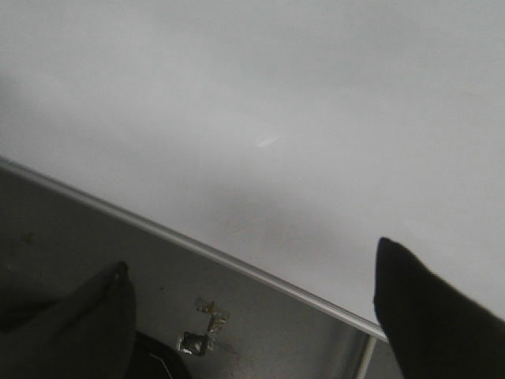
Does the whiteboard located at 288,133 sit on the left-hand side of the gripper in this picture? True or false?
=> false
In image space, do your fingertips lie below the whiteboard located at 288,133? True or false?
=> true
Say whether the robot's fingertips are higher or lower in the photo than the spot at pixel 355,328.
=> higher
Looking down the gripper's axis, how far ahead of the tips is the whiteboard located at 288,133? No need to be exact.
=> 20 cm
